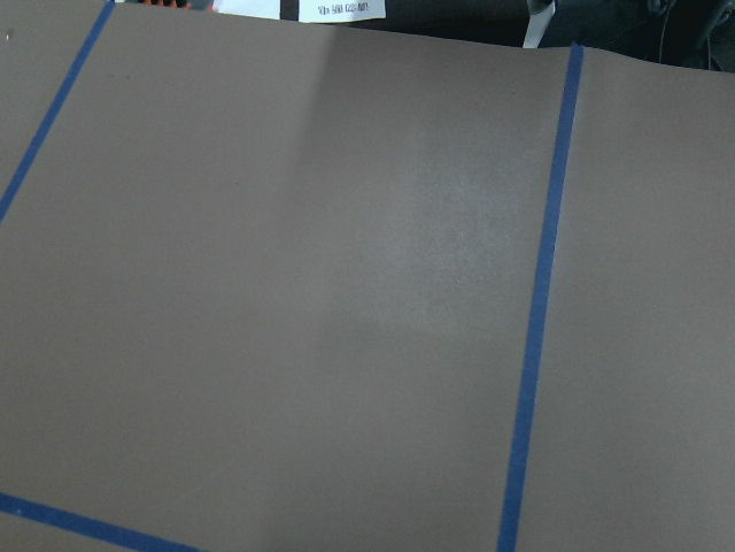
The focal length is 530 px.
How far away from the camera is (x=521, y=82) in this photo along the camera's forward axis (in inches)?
16.03

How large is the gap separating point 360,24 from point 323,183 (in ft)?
0.588

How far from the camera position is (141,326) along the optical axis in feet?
1.180

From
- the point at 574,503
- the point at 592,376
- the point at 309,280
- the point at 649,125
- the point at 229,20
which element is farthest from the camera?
the point at 229,20

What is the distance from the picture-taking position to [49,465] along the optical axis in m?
0.331

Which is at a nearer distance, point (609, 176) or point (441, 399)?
point (441, 399)

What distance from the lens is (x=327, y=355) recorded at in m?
0.343

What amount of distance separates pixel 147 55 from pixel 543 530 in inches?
18.00

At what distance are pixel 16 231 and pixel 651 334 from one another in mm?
449

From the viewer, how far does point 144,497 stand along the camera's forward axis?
12.62 inches

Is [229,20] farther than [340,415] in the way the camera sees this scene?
Yes

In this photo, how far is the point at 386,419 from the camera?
12.86 inches

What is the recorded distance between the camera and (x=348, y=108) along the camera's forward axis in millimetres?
410

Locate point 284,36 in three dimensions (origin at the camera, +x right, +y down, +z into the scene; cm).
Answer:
(-7.0, -19.7, 44.0)

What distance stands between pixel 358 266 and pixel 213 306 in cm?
10.3

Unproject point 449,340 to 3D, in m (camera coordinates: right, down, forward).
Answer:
(0.052, 0.043, 0.341)

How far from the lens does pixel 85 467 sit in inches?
12.97

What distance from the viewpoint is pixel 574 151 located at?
38.3 cm

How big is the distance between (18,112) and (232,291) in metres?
0.252

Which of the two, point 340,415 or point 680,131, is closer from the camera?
point 340,415

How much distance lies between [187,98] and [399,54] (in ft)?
0.567

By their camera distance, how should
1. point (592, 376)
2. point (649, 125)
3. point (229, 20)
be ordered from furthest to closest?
point (229, 20) → point (649, 125) → point (592, 376)

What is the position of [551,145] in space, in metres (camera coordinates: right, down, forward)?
(0.133, -0.093, 0.386)
